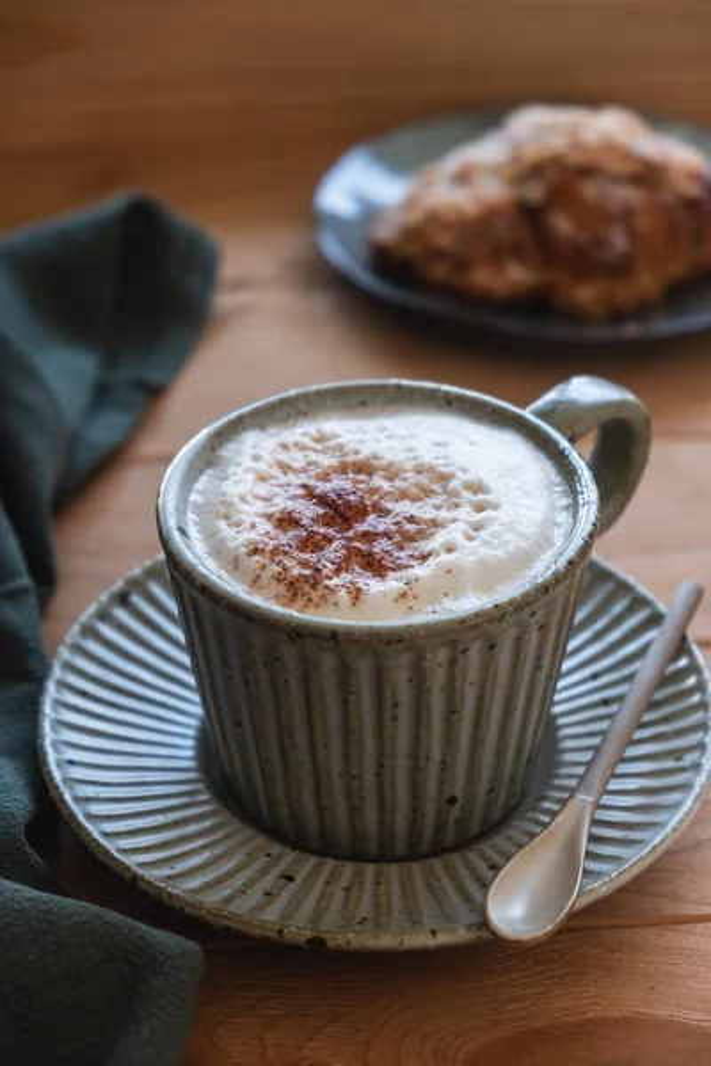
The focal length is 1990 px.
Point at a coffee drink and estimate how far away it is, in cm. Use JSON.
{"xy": [381, 514], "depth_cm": 39.5}
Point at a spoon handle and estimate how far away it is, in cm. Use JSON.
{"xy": [639, 693], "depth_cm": 42.0}
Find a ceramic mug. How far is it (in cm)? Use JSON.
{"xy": [404, 679], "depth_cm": 36.8}
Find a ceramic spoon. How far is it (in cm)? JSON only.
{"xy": [566, 837], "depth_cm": 38.5}
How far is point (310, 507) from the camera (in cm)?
39.7
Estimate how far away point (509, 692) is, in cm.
38.3
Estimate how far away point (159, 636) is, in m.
0.452
